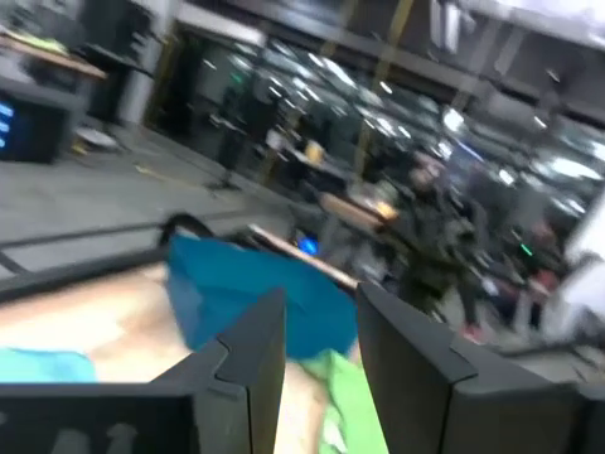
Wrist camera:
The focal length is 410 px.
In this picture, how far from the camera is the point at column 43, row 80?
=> 3.38 m
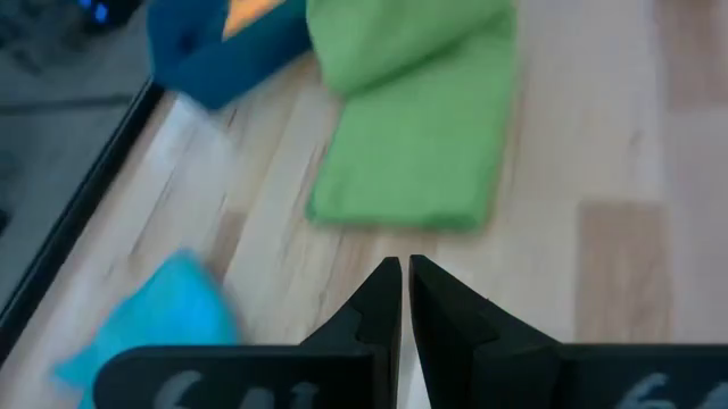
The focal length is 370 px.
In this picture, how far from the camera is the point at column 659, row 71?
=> 0.26 m
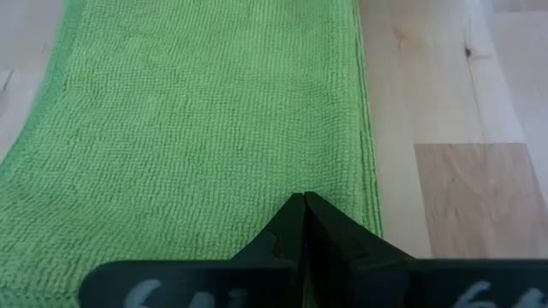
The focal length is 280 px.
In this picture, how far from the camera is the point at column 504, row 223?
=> 0.11 m
